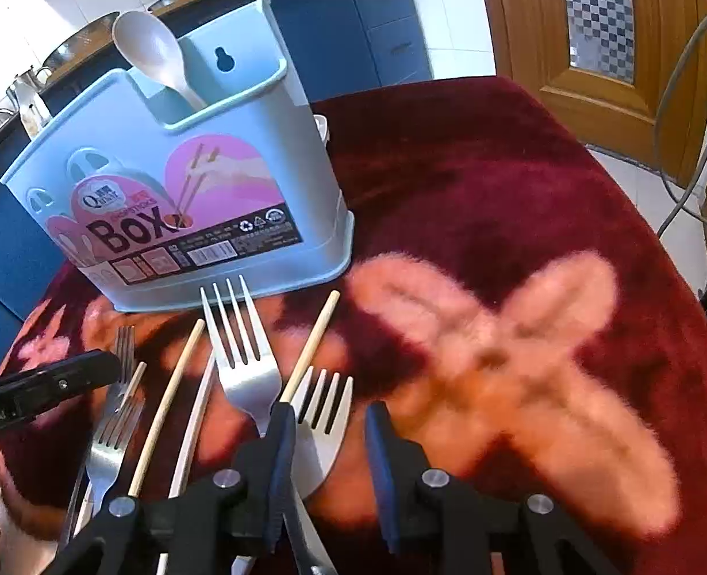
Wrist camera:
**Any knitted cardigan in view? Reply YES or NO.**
NO

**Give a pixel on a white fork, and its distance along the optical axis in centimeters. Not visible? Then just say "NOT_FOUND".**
(321, 418), 12.7 cm

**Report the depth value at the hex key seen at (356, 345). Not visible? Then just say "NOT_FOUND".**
NOT_FOUND

